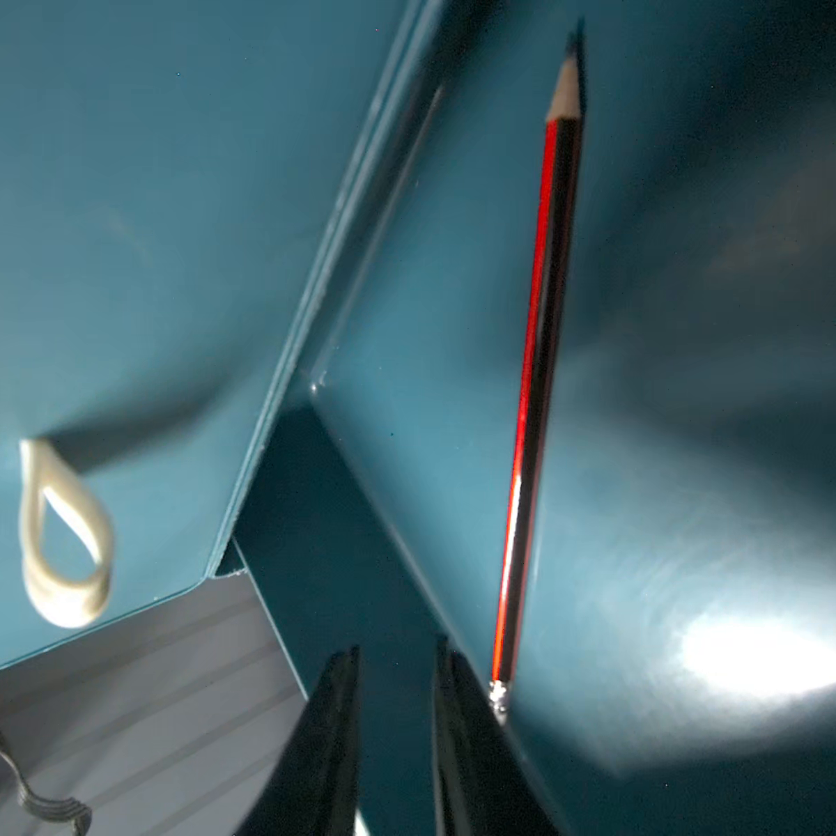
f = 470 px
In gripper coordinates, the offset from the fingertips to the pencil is 3.2 cm to the right, 9.8 cm up and 4.5 cm forward.
